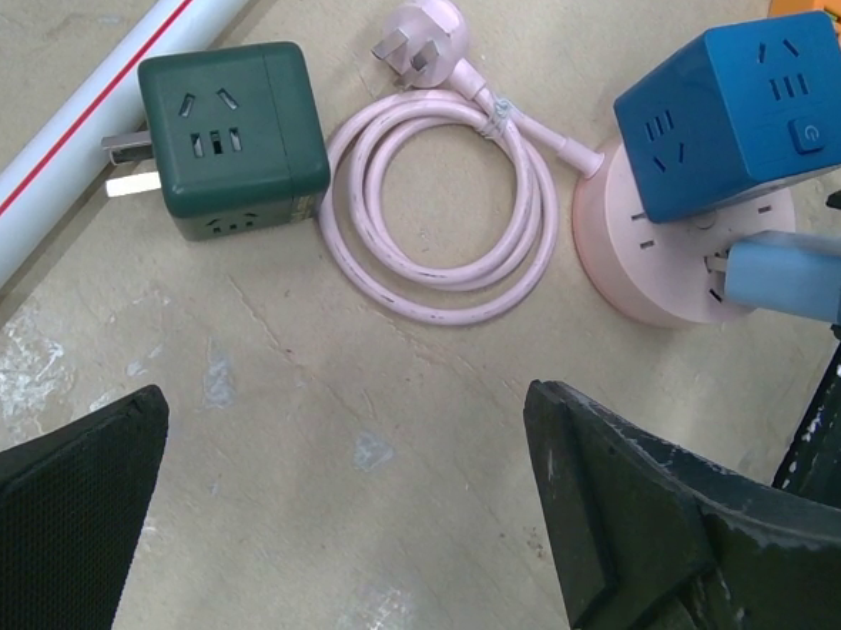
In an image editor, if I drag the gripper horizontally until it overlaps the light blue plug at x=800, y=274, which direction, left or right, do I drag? Right
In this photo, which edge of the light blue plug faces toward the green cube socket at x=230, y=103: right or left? Left
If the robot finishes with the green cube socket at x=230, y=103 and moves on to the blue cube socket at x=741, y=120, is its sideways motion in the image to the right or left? Right
